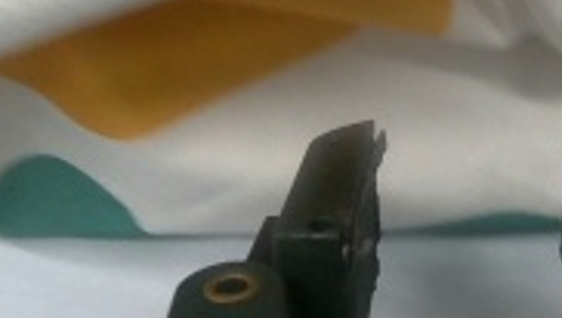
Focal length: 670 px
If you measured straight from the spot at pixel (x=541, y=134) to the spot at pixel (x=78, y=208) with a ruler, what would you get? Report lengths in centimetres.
11.4 cm
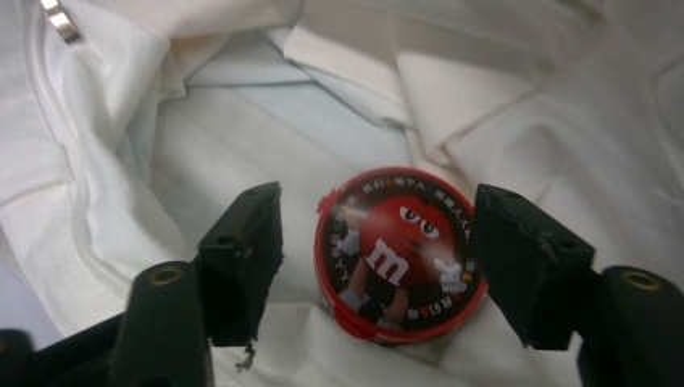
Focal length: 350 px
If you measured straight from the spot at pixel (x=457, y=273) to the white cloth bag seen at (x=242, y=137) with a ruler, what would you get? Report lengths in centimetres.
16.3 cm
